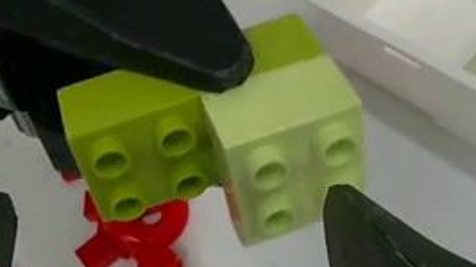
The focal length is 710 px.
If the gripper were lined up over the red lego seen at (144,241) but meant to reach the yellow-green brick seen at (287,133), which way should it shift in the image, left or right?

right

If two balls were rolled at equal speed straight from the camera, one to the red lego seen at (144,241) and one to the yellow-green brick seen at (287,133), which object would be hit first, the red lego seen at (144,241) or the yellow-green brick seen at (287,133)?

the yellow-green brick

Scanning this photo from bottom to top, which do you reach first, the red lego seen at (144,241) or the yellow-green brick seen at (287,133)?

the red lego

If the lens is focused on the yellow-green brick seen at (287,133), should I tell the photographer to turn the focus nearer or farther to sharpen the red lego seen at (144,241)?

farther

